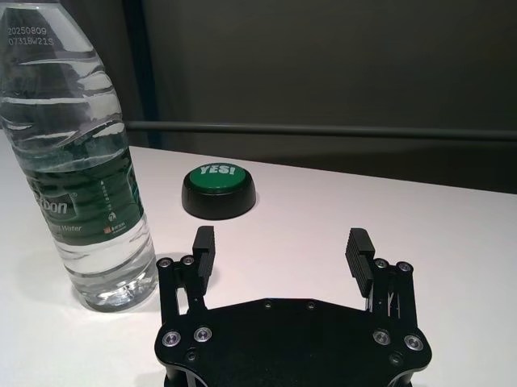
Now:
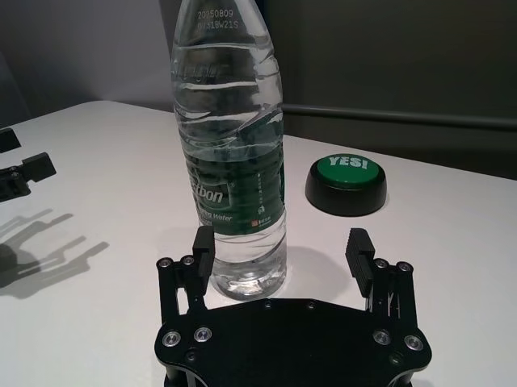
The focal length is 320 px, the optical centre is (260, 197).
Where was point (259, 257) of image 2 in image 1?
[120, 264]
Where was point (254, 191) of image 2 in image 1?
[99, 199]
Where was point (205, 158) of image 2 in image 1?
[41, 170]
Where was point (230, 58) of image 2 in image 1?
[49, 73]
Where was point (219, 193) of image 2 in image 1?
[63, 204]
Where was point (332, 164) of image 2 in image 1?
[202, 172]
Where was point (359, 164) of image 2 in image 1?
[227, 171]
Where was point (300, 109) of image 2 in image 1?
[189, 126]
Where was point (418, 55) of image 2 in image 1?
[291, 74]
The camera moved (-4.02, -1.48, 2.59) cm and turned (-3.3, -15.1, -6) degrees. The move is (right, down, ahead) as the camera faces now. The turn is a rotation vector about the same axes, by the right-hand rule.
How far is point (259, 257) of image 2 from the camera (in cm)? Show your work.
In image 1: (120, 264)
Lens distortion: small
Corrected for the turn = (120, 264) rotated by (3.3, 15.1, 6) degrees = (208, 231)
Disparity in x = 208 - 259 = -51 px
Pixels from centre = 208 - 260 = -52 px
Depth = (focal length * move right - pixels from centre * move ahead) / disparity = (320 * (-4.02) - (-52) * 2.59) / (-51) = (-1286.4 - (-134.68)) / (-51) = -1151.72 / (-51) = 22.6 cm
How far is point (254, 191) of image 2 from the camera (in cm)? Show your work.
In image 1: (99, 199)
Lens distortion: small
Corrected for the turn = (99, 199) rotated by (3.3, 15.1, 6) degrees = (195, 170)
Disparity in x = 195 - 254 = -59 px
Pixels from centre = 195 - 260 = -65 px
Depth = (focal length * move right - pixels from centre * move ahead) / disparity = (320 * (-4.02) - (-65) * 2.59) / (-59) = (-1286.4 - (-168.35)) / (-59) = -1118.05 / (-59) = 18.9 cm
